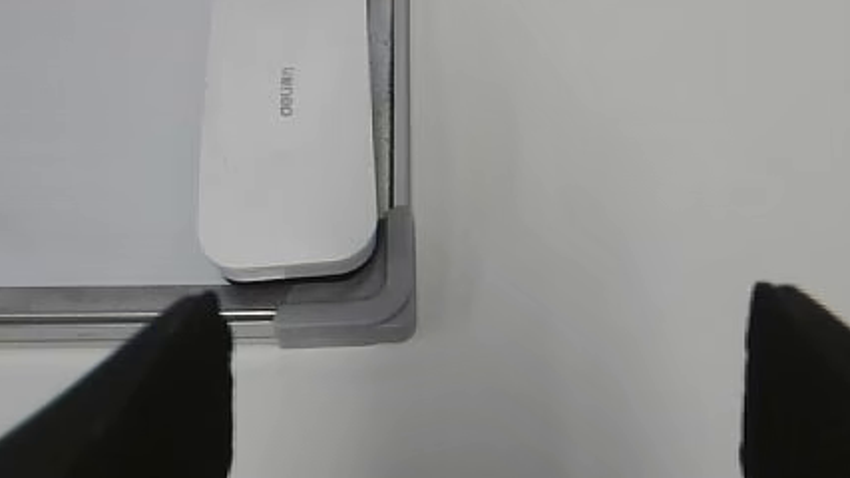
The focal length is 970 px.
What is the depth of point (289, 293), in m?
0.331
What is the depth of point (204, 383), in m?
0.107
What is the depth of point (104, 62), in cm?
39.5
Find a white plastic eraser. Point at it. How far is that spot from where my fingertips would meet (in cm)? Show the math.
Where the fingertips would meet: at (486, 358), depth ≈ 12.1 cm
White plastic eraser: at (285, 144), depth ≈ 35.7 cm
Forward = object depth - fingertip depth = 35.7 - 12.1 = 23.6 cm
Right of the fingertips ≈ -7.6 cm
Down from the fingertips ≈ -2.9 cm
Distance = √(forward² + right² + down²) = √(23.6² + (-7.6)² + (-2.9)²) = 25.0 cm
